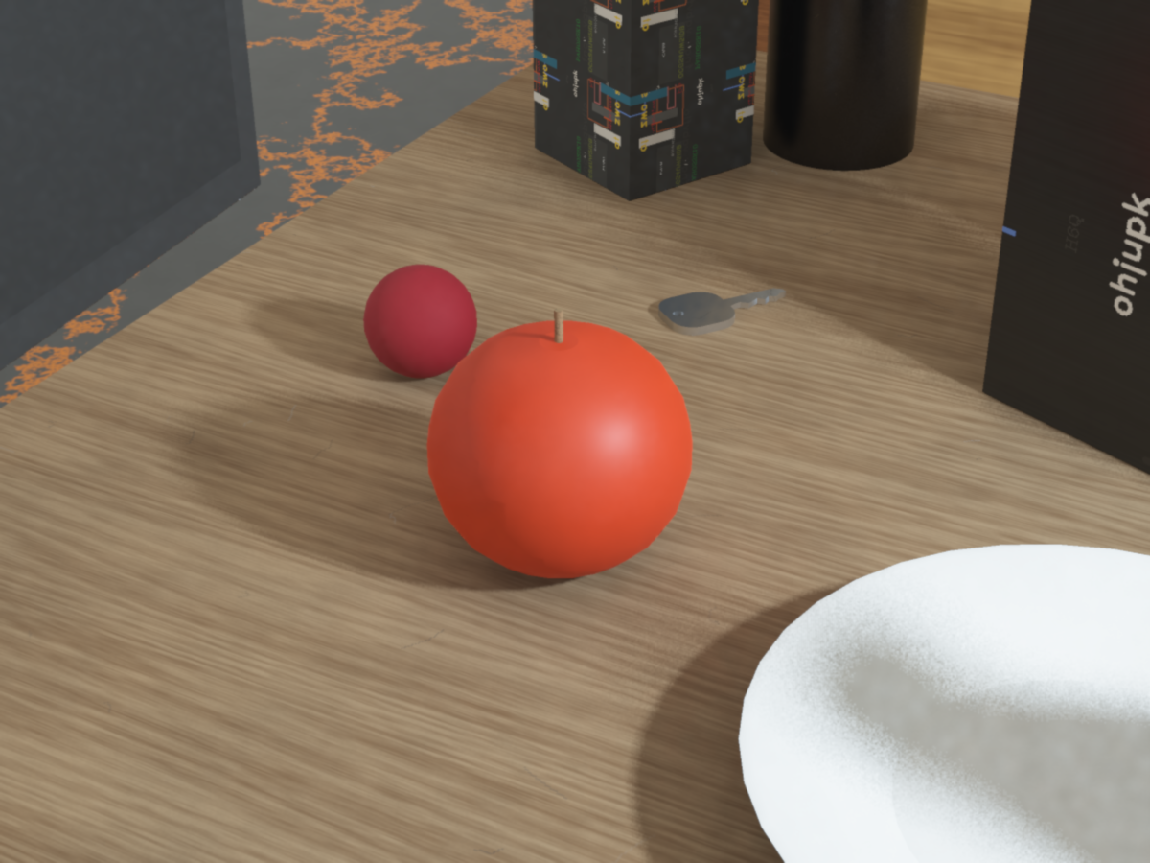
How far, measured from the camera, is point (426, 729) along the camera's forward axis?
0.516 m

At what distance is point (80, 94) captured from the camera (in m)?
0.450

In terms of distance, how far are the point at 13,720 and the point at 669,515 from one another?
0.629ft

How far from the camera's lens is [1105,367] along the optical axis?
0.619 metres

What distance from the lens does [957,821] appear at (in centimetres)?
47.9

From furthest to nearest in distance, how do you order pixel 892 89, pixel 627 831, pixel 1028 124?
pixel 892 89, pixel 1028 124, pixel 627 831

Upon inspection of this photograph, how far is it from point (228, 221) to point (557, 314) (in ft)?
6.745

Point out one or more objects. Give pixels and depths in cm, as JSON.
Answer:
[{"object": "key", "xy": [709, 310], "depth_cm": 71.2}]

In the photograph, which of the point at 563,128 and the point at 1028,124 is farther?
the point at 563,128

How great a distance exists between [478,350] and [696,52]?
275 millimetres

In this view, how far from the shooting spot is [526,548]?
0.543 metres

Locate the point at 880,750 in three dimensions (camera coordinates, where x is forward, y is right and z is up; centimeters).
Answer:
(49.8, 8.0, -8.3)

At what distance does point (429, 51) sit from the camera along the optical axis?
3072 mm

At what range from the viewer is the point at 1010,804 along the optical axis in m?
0.484

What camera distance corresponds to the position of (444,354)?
2.157 feet

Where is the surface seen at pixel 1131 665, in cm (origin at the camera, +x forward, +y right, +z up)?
(52.6, 15.3, -6.5)

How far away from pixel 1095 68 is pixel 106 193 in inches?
11.82

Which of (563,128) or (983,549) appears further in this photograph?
(563,128)
